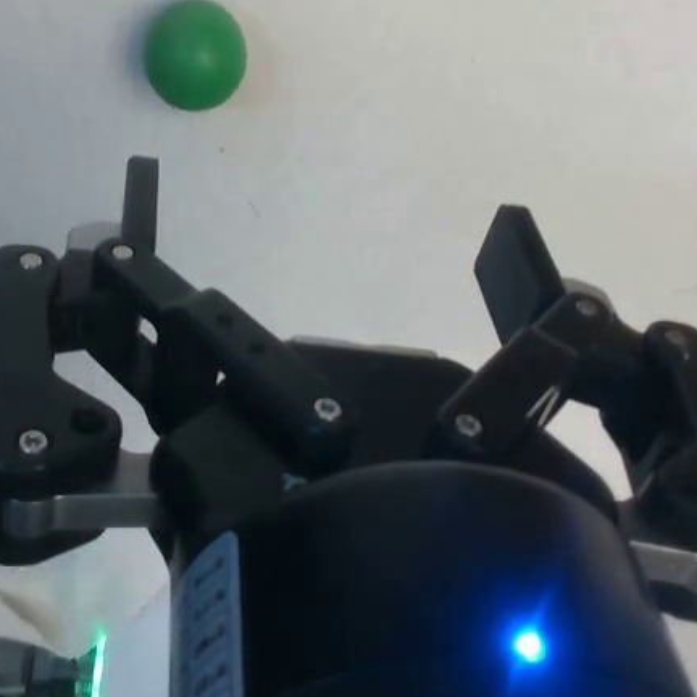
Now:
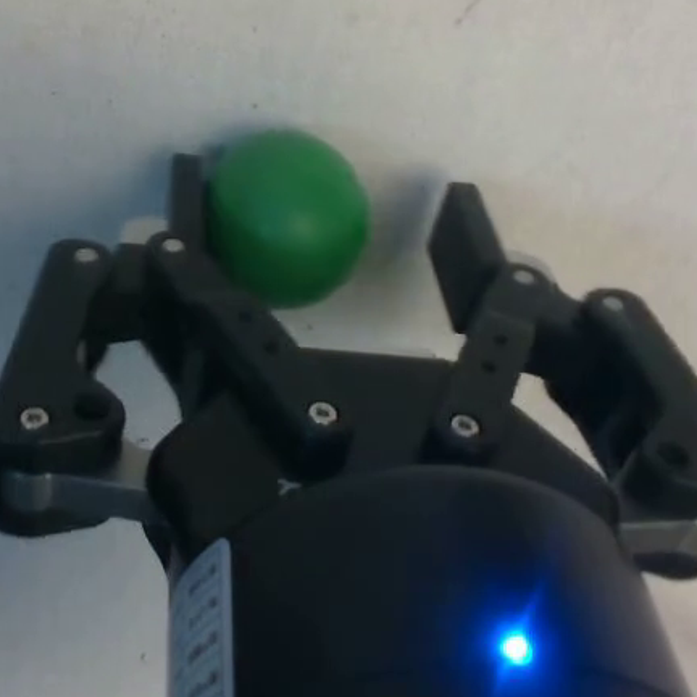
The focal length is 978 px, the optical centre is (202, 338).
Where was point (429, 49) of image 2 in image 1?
out of view
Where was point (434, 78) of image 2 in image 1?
out of view
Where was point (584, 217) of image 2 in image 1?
[394, 91]
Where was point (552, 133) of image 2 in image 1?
[373, 31]
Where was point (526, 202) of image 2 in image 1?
[358, 76]
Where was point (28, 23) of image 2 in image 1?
out of view
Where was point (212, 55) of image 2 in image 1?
out of view
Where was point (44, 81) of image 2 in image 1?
out of view
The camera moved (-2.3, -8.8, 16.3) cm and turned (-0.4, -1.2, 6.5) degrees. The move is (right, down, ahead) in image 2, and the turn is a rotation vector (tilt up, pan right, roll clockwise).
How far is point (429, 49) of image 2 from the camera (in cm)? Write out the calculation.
Match in image 1: out of view, so can't triangulate
Depth by eye: about 23.6 cm
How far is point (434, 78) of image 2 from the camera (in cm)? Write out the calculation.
Match in image 1: out of view, so can't triangulate
Depth by eye: about 24.1 cm
